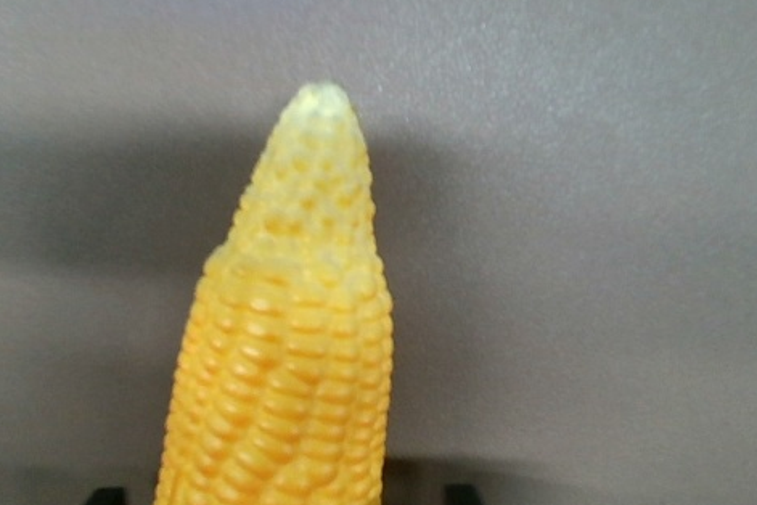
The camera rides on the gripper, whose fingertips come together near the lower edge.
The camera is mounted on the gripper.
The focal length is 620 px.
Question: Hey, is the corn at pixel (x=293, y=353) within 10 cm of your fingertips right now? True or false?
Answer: True

